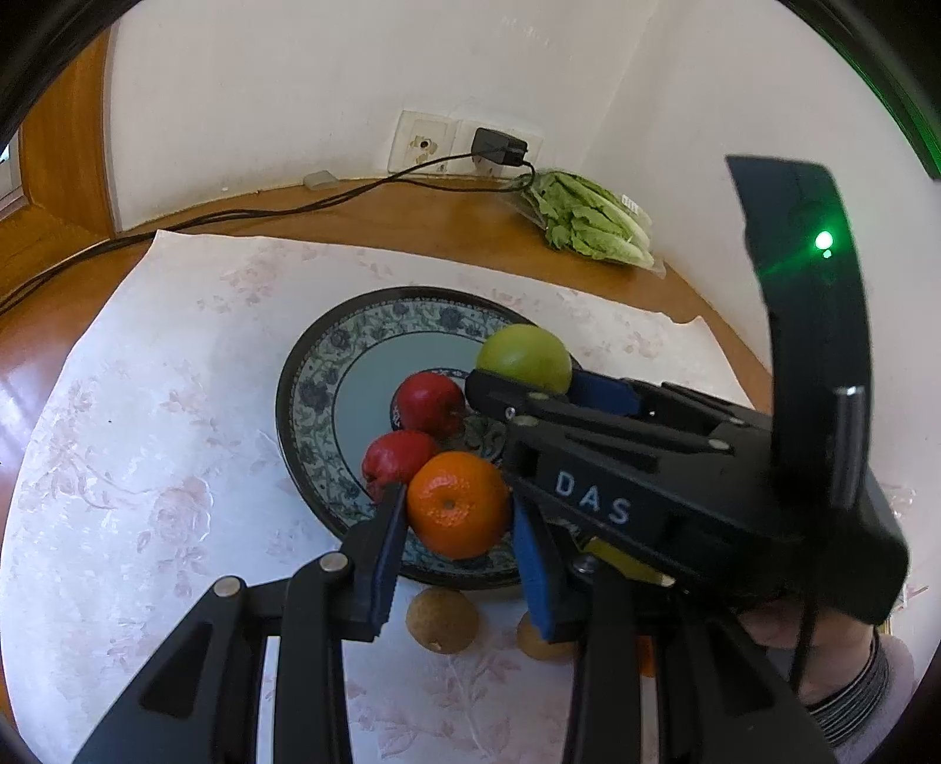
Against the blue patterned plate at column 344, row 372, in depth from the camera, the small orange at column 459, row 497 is closer.
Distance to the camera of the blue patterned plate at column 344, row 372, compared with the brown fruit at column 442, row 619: farther.
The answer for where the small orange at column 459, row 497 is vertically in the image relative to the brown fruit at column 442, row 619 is up.
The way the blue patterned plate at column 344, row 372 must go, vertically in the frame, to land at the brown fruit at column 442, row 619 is down.
